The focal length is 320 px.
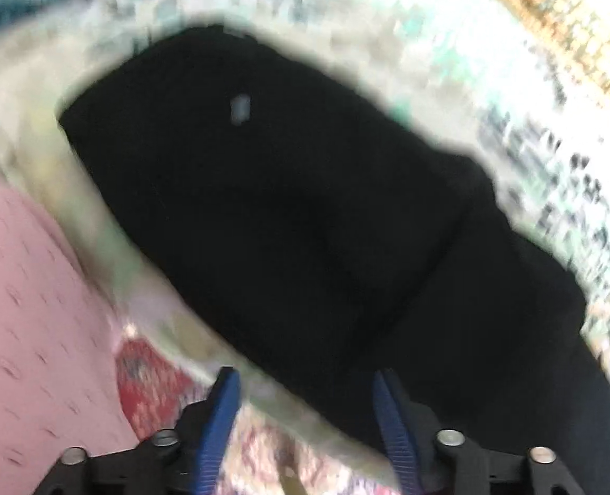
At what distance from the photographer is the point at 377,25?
0.359 m

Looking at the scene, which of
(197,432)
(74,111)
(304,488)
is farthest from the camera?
(304,488)

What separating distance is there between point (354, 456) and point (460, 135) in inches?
12.74

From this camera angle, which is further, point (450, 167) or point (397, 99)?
point (397, 99)

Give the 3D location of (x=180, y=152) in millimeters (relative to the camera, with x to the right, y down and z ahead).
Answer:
(-79, -63, 193)

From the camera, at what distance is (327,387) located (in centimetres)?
17.1

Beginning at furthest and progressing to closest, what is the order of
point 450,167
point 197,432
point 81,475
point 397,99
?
point 397,99 → point 450,167 → point 197,432 → point 81,475

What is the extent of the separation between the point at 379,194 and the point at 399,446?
17.4 cm

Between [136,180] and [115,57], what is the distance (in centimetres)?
16.7

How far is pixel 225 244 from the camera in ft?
0.595

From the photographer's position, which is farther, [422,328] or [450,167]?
[450,167]

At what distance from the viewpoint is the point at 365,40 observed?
1.102ft

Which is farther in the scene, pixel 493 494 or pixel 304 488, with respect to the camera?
pixel 304 488

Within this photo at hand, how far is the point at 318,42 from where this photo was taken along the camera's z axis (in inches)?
12.06

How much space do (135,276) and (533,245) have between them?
0.328 m

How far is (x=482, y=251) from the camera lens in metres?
0.234

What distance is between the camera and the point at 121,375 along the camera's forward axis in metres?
0.505

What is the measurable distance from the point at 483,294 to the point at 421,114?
0.192m

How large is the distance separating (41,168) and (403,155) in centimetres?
26.9

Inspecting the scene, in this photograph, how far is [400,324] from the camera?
19.4cm

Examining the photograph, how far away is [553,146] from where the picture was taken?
1.301ft

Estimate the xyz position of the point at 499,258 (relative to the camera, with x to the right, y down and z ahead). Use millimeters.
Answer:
(161, 4, 237)

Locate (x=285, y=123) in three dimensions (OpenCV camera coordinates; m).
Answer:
(-0.013, -0.086, 0.211)
